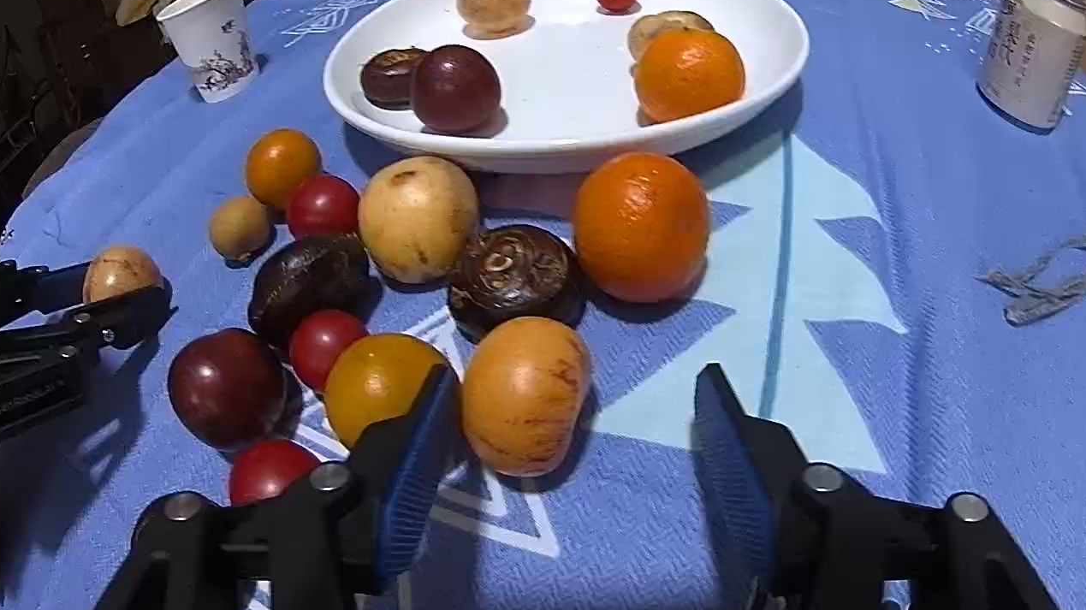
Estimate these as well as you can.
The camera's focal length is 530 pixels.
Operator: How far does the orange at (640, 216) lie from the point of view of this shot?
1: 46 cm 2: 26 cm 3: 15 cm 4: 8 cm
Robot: 3
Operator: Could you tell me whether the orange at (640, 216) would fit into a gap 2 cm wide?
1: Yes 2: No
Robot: 2
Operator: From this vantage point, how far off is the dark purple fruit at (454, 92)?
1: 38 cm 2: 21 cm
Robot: 2
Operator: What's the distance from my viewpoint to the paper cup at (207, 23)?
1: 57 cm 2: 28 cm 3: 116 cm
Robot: 2
